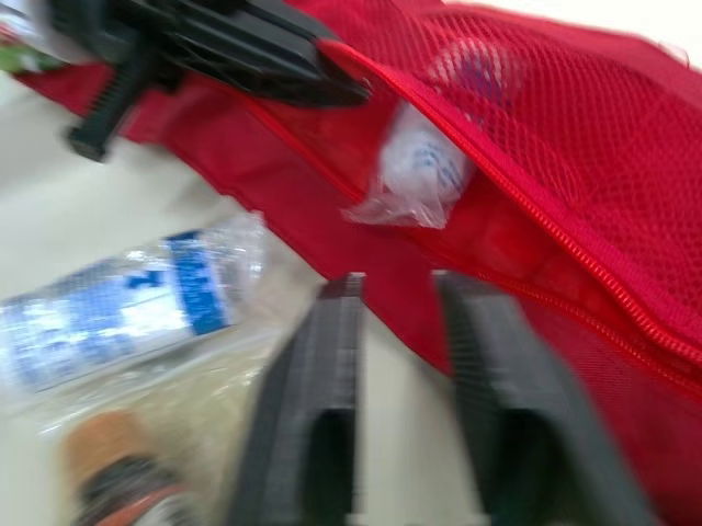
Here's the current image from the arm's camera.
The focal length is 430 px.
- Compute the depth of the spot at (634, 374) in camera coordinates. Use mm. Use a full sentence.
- The spot at (634, 374) appears at a camera distance of 106 mm.
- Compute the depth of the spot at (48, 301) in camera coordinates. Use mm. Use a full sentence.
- The spot at (48, 301) appears at a camera distance of 126 mm.
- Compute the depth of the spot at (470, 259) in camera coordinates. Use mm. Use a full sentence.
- The spot at (470, 259) appears at a camera distance of 142 mm.
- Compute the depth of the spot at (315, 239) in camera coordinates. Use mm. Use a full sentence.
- The spot at (315, 239) appears at a camera distance of 158 mm.
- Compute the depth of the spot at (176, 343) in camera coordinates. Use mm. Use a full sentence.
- The spot at (176, 343) appears at a camera distance of 132 mm.
